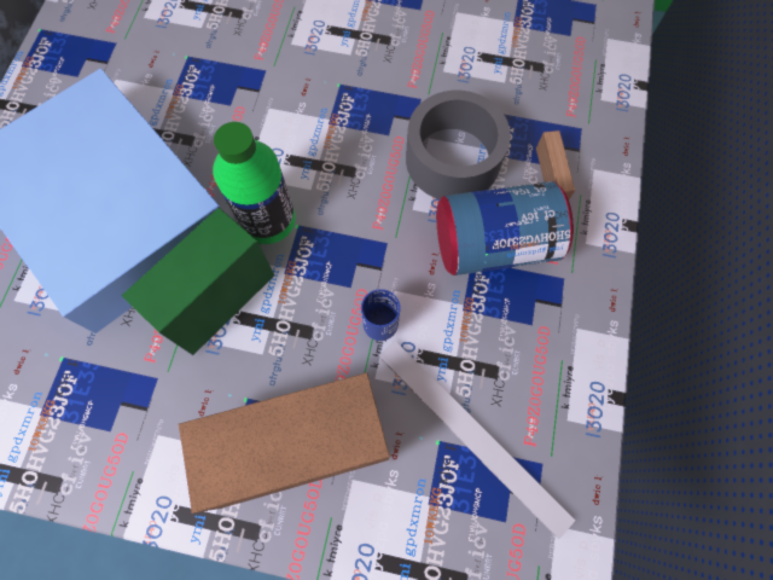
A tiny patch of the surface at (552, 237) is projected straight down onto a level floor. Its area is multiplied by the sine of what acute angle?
44 deg

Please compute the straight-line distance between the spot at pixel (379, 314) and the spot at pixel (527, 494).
7.9 inches

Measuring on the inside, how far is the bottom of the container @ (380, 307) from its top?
1.6 inches

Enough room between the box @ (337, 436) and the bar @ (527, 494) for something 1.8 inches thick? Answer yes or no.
no

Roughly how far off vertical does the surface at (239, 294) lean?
0 deg

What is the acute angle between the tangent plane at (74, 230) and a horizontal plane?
0 deg

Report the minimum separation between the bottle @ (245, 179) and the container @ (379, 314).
4.4 inches

